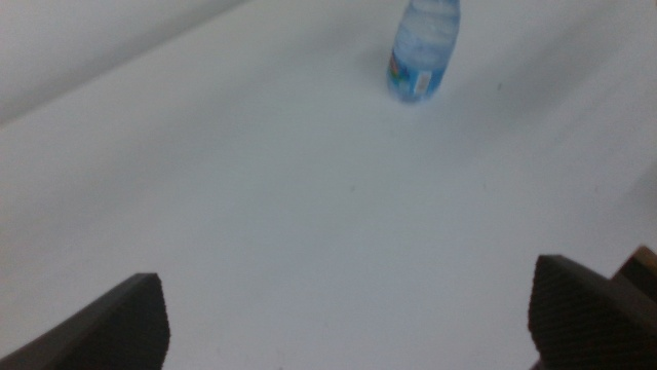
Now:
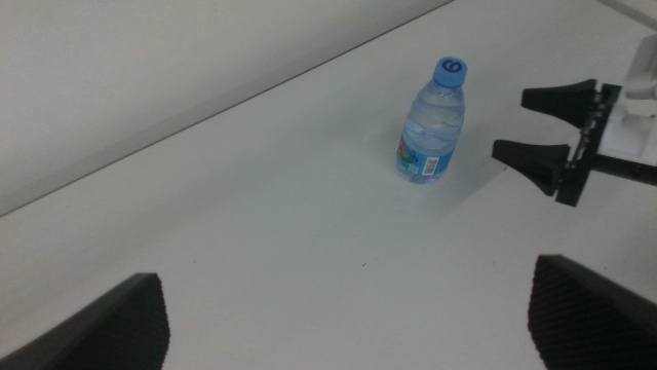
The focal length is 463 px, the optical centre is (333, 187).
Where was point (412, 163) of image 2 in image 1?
[403, 80]
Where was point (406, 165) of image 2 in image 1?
[396, 83]
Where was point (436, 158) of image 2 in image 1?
[429, 73]
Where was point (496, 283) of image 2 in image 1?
[486, 203]
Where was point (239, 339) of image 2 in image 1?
[224, 261]
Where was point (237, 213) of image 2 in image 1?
[218, 134]
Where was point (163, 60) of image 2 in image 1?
out of view
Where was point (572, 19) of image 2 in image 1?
out of view
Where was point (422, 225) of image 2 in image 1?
[412, 145]
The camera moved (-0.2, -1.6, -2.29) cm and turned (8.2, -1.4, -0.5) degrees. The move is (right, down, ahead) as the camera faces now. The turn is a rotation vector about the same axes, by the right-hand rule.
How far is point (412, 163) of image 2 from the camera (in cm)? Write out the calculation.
Match in image 1: (403, 80)
Lens distortion: small
Corrected for the turn = (403, 80) rotated by (-8.2, 1.4, 0.5) degrees = (414, 148)
Shift in y = 148 - 163 = -15 px
Pixels from centre = 148 - 187 = -39 px
Depth = (focal length × move down - pixels from centre × move ahead) / shift = (463 × (-1.6) - (-39) × (-2.29)) / (-15) = (-740.8 - 89.31) / (-15) = -830.11 / (-15) = 55.3 cm
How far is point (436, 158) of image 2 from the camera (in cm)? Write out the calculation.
Match in image 1: (429, 73)
Lens distortion: small
Corrected for the turn = (429, 73) rotated by (-8.2, 1.4, 0.5) degrees = (439, 142)
Shift in y = 142 - 158 = -16 px
Pixels from centre = 142 - 187 = -45 px
Depth = (focal length × move down - pixels from centre × move ahead) / shift = (463 × (-1.6) - (-45) × (-2.29)) / (-16) = (-740.8 - 103.05) / (-16) = -843.85 / (-16) = 52.7 cm
